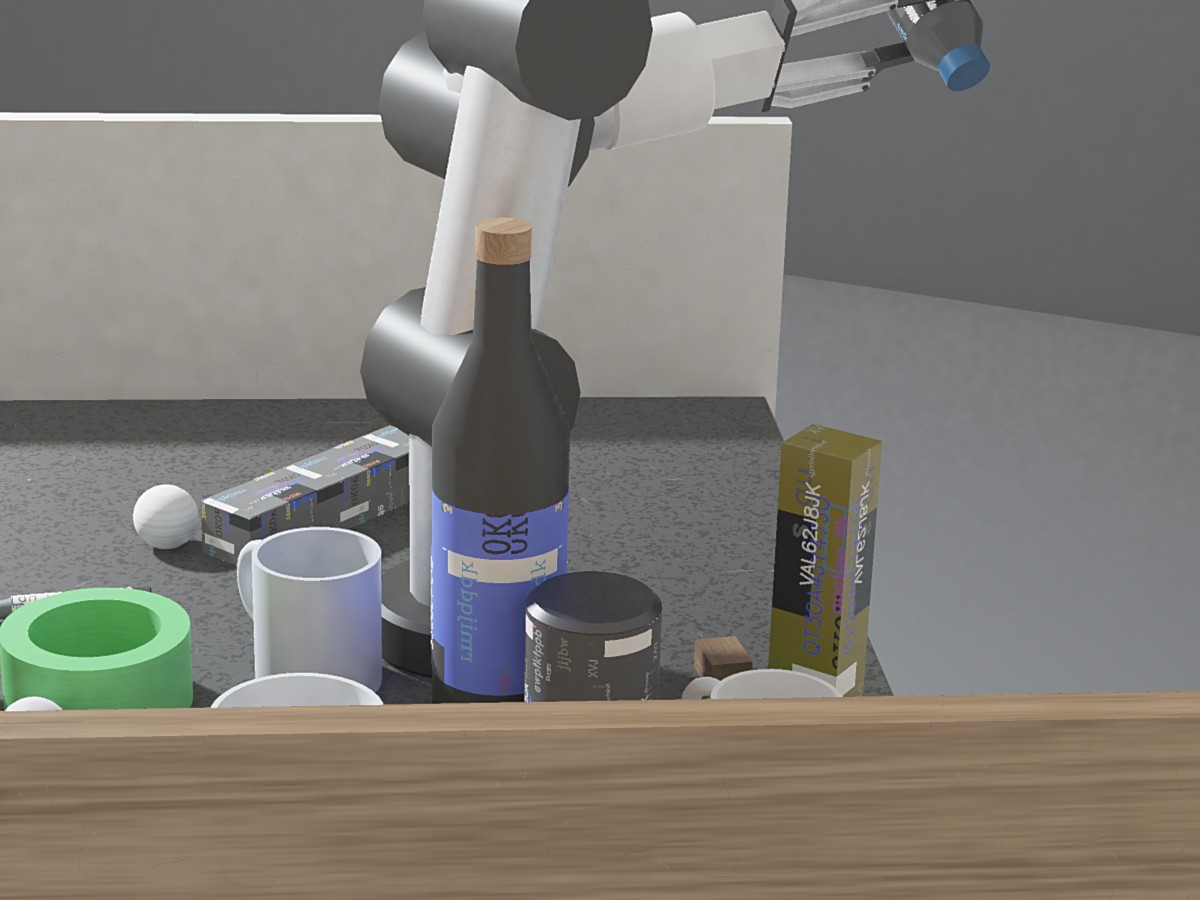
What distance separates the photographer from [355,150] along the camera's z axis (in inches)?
70.98

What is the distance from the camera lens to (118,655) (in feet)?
4.397

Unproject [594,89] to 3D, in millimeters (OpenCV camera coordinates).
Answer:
(-3, -203, 1336)

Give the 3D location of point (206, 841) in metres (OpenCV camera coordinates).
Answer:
(-0.137, 0.137, 0.829)

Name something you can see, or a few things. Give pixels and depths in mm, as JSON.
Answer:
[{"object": "bottle", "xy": [945, 40], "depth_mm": 1504}, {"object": "ball", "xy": [166, 517], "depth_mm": 1566}]

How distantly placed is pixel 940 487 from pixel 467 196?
222.9cm

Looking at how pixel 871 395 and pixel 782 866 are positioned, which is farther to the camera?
pixel 871 395

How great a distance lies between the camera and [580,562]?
1589mm

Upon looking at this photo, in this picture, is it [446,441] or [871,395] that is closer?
[446,441]

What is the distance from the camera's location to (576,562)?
1589mm

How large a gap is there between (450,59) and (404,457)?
37.2 centimetres

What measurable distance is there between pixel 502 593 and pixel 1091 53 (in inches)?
118.92

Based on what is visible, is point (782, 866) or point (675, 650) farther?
point (675, 650)

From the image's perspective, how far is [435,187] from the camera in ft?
5.969

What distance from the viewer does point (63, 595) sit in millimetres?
1410

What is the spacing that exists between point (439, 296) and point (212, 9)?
11.525 ft

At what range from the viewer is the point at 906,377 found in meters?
3.938

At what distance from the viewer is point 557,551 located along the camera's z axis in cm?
131.2
